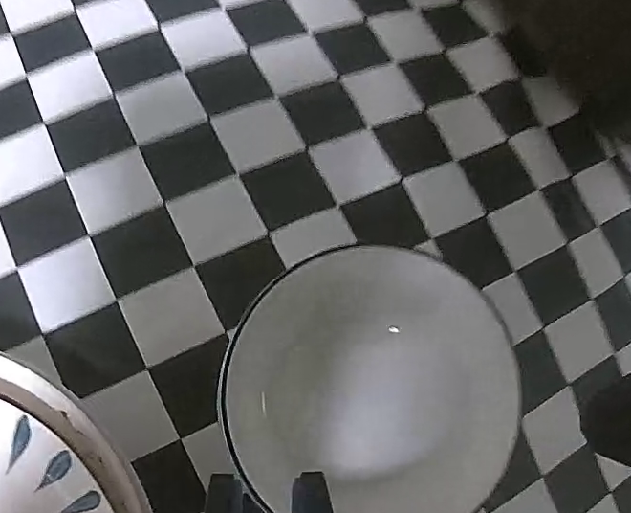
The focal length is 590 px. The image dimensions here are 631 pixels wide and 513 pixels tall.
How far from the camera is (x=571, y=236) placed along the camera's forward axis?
36.3 cm

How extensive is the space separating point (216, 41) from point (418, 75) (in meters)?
0.131

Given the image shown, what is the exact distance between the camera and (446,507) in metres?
0.199

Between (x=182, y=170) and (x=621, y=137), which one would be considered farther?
(x=621, y=137)

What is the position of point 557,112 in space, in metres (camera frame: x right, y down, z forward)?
(0.176, -0.108, 0.391)

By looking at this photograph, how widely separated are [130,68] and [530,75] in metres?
0.275

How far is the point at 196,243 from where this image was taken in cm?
30.3

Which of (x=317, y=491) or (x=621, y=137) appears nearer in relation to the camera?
(x=317, y=491)

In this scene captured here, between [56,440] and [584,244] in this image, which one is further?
[584,244]

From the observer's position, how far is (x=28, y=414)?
0.215 meters

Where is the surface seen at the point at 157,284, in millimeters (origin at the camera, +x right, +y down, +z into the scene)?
(-81, 14, 292)

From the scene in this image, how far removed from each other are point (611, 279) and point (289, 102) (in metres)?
0.240

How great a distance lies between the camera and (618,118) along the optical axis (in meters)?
0.359

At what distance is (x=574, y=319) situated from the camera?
34.7 centimetres

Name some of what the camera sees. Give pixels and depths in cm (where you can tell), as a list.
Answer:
- plain white bowl (372, 394)
- black-and-white checkered cloth (160, 145): 31.4 cm

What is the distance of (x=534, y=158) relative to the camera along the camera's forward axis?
37.3 cm

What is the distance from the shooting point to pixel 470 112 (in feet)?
1.218

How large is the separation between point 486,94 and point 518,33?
0.247 ft
